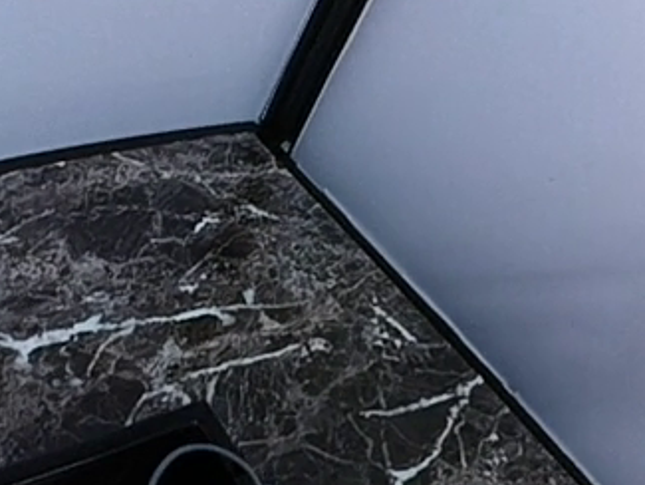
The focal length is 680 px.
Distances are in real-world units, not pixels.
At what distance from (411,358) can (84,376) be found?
8.88 inches

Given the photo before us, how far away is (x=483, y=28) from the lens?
20.32 inches

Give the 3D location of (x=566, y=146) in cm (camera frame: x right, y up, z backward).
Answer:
(18.0, 7.5, -48.5)

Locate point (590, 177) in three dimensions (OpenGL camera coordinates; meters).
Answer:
(0.195, 0.051, -0.475)

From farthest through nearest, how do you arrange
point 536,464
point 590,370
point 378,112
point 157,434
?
point 378,112 > point 590,370 > point 536,464 > point 157,434

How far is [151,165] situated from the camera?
513 mm

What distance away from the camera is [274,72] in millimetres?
625

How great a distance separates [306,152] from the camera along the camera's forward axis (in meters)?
0.672

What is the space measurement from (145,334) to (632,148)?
35.0 cm

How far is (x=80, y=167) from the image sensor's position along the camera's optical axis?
0.480 metres

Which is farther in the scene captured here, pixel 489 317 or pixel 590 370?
pixel 489 317

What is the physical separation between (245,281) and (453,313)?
20.9 cm

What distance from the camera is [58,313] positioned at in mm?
378

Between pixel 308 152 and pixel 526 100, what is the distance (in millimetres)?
240

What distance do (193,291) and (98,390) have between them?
4.06 inches

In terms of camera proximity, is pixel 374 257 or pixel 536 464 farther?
pixel 374 257

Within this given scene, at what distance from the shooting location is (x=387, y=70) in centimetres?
58.7

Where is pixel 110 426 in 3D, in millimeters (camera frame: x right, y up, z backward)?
(-113, -93, -338)

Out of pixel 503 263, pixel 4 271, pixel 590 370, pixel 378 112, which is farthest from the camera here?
pixel 378 112

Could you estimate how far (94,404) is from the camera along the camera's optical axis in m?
0.343

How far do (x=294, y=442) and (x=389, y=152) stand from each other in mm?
307

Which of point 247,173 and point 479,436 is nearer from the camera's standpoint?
point 479,436

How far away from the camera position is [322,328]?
45.5 cm
